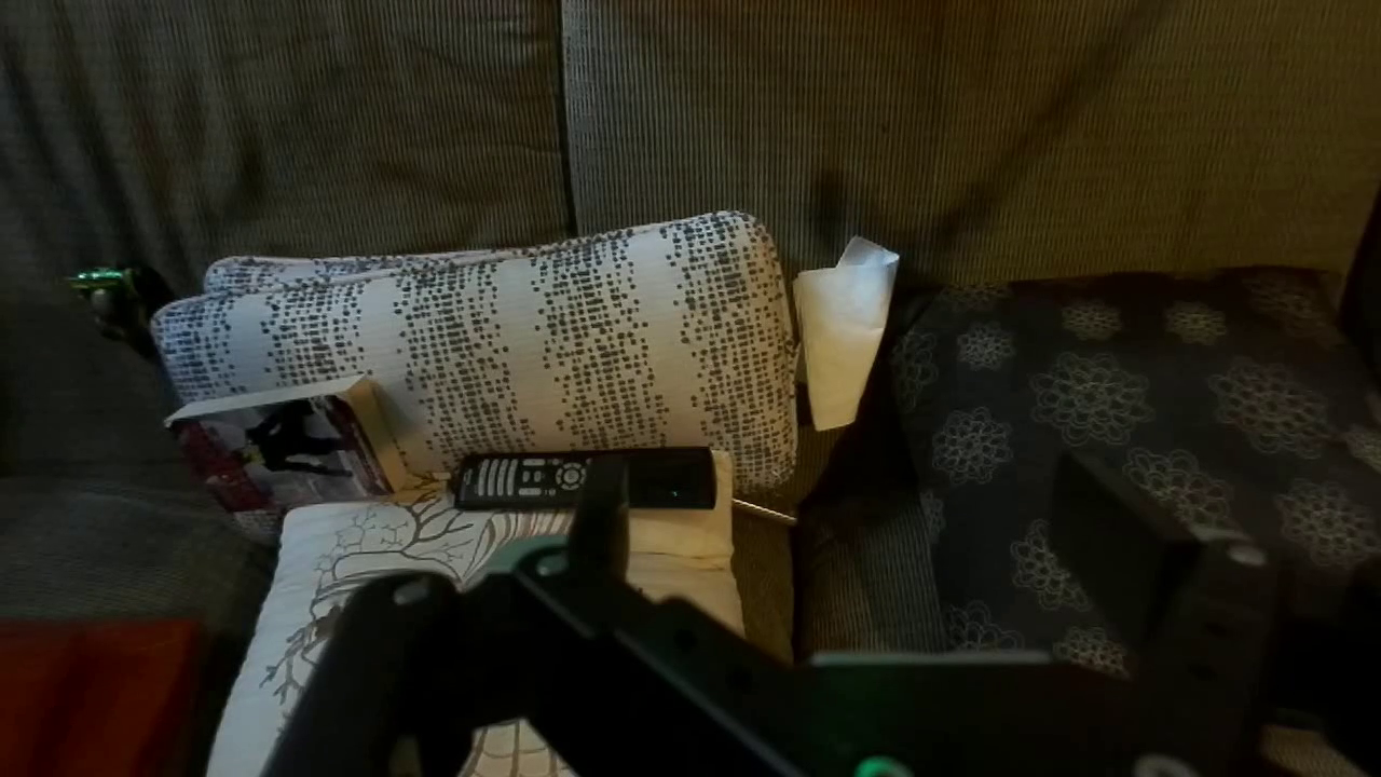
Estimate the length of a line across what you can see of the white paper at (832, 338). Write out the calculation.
Physical size: about 19.7 cm
Edges: (815, 428), (852, 239)
Apparent size = sqrt((852 - 815)^2 + (428 - 239)^2) = 193 px
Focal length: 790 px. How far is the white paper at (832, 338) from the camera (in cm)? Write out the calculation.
Distance from the camera = focal length * physical size / apparent size = 790 * 19.7 / 193 = 80.6 cm
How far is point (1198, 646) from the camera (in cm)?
9.0
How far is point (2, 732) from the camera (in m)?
0.619
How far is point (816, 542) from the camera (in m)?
0.864
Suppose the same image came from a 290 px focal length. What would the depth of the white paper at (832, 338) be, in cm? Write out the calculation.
Distance from the camera = focal length * physical size / apparent size = 290 * 19.7 / 193 = 29.6 cm
